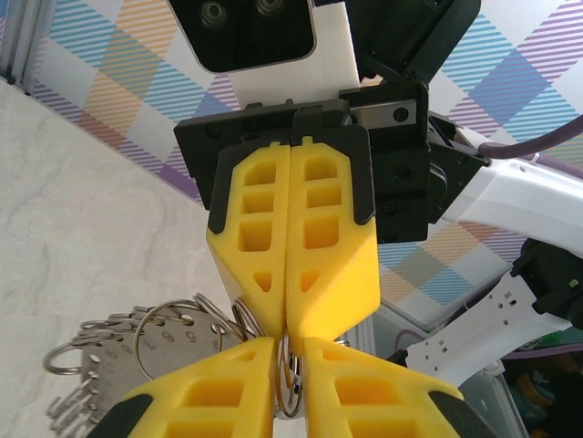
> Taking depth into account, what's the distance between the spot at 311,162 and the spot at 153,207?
20.9 inches
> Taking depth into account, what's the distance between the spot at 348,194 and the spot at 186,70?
23.5 inches
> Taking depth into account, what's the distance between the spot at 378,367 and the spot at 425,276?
31.3 inches
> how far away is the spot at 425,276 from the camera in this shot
31.7 inches
